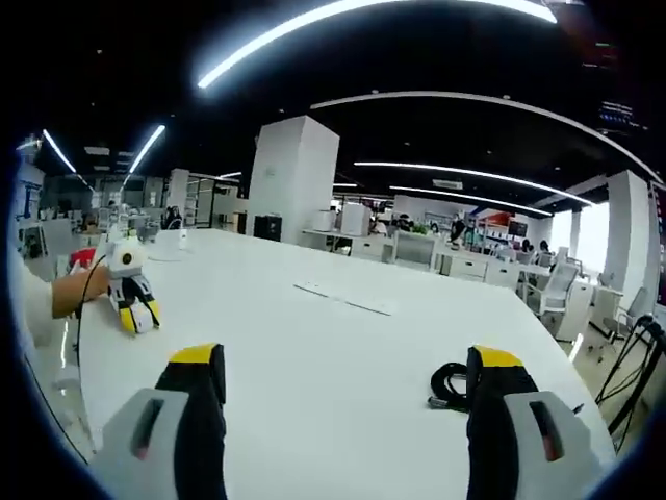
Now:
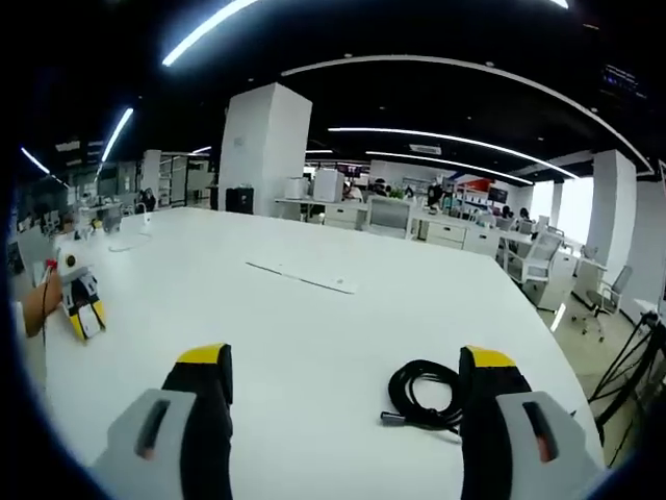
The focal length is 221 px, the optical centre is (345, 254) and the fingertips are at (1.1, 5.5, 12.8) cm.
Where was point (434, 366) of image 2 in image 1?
[464, 368]
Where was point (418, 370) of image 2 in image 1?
[452, 369]
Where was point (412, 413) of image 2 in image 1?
[452, 399]
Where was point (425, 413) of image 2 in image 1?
[462, 399]
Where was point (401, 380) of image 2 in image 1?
[441, 376]
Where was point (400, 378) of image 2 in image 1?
[440, 375]
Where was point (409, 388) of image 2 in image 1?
[447, 381]
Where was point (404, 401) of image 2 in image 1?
[444, 391]
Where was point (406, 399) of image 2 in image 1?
[446, 389]
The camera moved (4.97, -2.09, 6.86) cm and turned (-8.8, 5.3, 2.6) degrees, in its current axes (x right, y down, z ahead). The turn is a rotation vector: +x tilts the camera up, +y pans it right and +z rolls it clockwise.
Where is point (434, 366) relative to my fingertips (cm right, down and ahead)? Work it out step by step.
Match in image 1: (464, 368)
Lens distortion: too large to triangulate
Depth ~ 23.2 cm
Right of the camera ~ 11.0 cm
Down from the camera ~ 13.8 cm
Offset = (right, down, depth) - fingertips = (11.0, 13.8, 23.2) - (1.1, 5.5, 12.8) = (9.9, 8.3, 10.4) cm
Between the fingers? no
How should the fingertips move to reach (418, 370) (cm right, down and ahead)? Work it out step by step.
Match in image 1: (452, 369)
Lens distortion: too large to triangulate
Depth ~ 22.8 cm
Right of the camera ~ 8.8 cm
Down from the camera ~ 13.9 cm
Offset = (right, down, depth) - fingertips = (8.8, 13.9, 22.8) - (1.1, 5.5, 12.8) = (7.7, 8.4, 10.0) cm
Between the fingers? no
